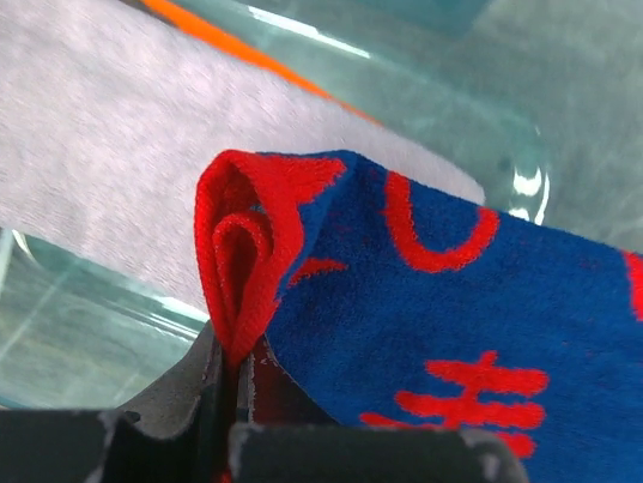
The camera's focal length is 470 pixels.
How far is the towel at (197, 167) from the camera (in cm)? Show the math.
Physical size ≈ 12.1 cm
Edge pixels: (151, 285), (240, 60)
Apparent size = √((240 − 151)² + (285 − 60)²) = 242 px
Depth = focal length × physical size / apparent size = 470 × 12.1 / 242 = 23.5 cm
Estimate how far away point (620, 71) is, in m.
0.24
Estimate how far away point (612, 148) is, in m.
0.25
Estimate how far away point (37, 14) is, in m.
0.21
